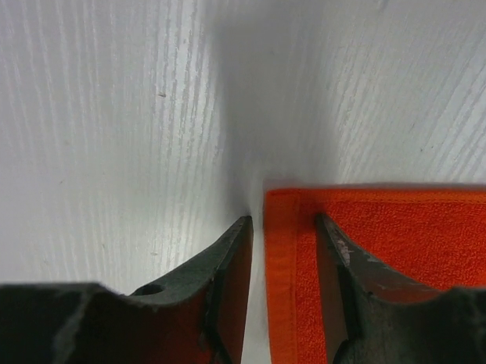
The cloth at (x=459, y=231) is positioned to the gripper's right.
